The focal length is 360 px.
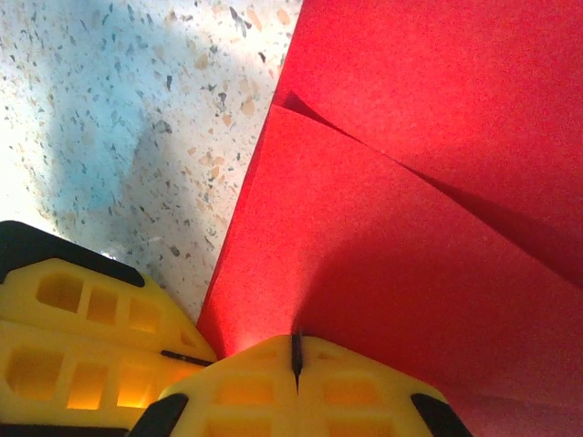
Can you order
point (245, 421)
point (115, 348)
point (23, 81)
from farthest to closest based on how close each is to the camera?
1. point (23, 81)
2. point (115, 348)
3. point (245, 421)

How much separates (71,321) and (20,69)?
9.6cm

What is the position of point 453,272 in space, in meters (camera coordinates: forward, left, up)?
(0.067, -0.031, -0.010)

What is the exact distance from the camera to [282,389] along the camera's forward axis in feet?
0.21

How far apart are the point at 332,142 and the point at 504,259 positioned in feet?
0.13

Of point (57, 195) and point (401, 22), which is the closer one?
point (401, 22)

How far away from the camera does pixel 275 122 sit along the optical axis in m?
0.08

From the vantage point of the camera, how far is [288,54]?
0.07 meters

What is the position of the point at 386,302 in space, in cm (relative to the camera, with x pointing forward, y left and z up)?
(7.6, -2.0, -1.8)

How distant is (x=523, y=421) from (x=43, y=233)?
0.12 meters

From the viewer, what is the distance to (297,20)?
70 mm

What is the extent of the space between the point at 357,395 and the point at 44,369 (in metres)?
0.07

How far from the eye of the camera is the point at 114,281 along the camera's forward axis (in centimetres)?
10.1

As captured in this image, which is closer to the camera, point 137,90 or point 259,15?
point 259,15

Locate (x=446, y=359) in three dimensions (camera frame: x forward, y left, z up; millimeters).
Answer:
(72, -32, -29)

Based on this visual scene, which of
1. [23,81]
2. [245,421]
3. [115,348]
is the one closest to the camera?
[245,421]

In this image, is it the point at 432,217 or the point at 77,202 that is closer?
the point at 432,217

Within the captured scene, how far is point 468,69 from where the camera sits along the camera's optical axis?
0.189 ft

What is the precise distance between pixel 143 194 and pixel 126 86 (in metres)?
0.03

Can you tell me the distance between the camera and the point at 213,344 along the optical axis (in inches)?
4.33

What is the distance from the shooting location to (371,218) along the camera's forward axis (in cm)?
7.2

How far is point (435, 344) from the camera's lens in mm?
73
